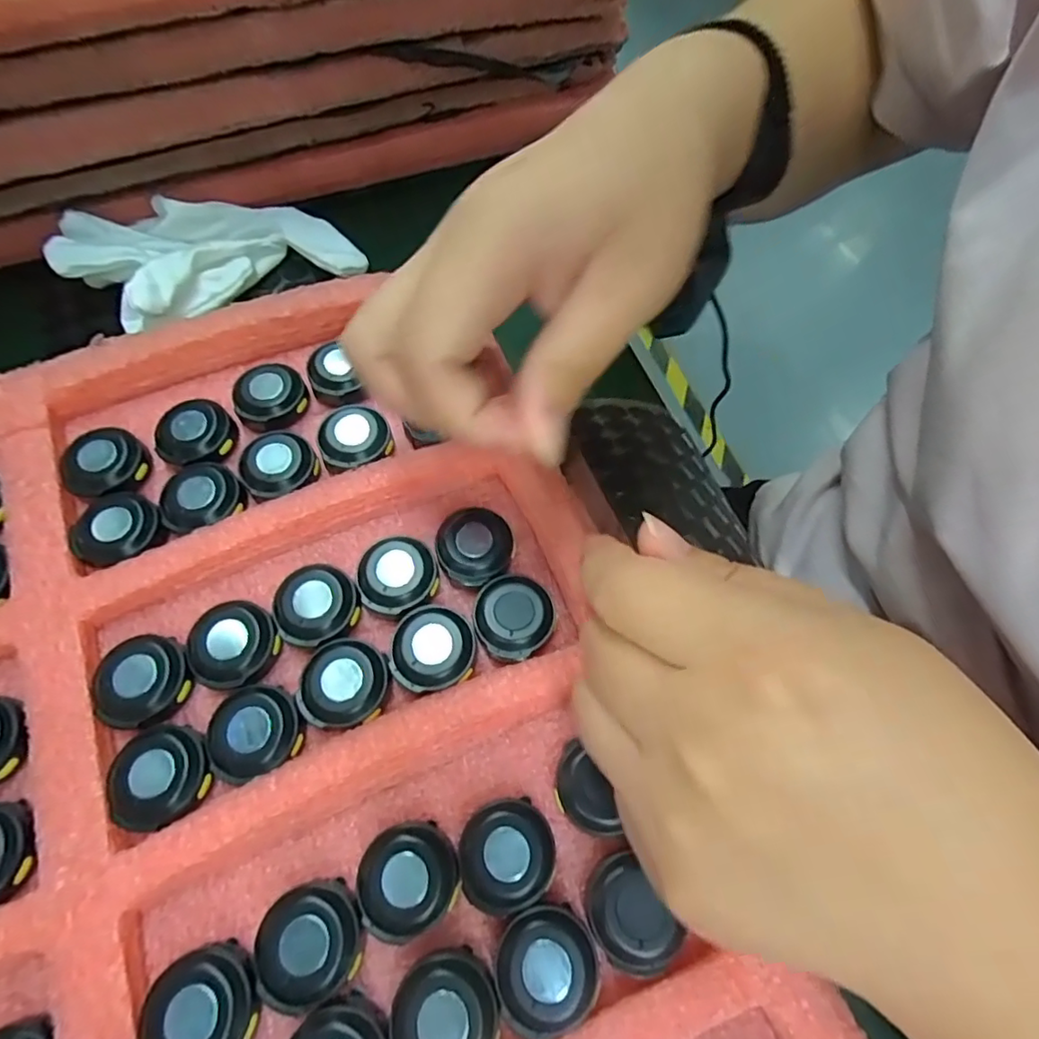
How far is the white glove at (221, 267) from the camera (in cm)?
28.7
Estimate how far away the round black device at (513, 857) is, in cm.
17.8
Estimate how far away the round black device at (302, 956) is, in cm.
16.8
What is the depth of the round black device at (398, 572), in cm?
21.6
